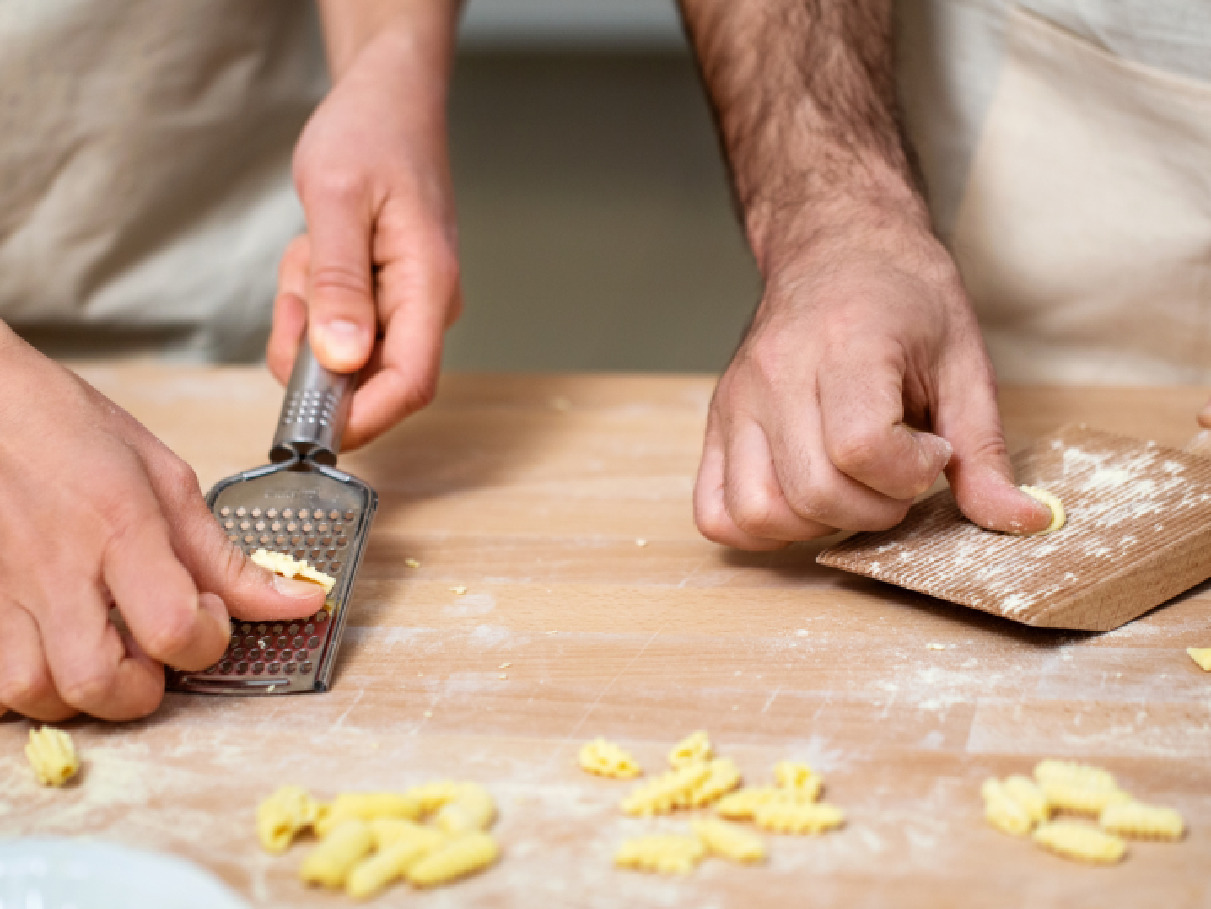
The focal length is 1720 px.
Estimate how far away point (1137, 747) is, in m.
0.587
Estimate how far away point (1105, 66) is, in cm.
84.8
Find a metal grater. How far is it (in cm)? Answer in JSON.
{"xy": [292, 528], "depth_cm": 67.6}
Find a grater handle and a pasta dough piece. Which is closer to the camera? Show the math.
Grater handle: at (312, 412), depth ≈ 71.8 cm
Pasta dough piece: at (365, 808), depth ≈ 56.0 cm
Depths: 56.0 < 71.8
Answer: pasta dough piece
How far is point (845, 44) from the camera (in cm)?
83.6
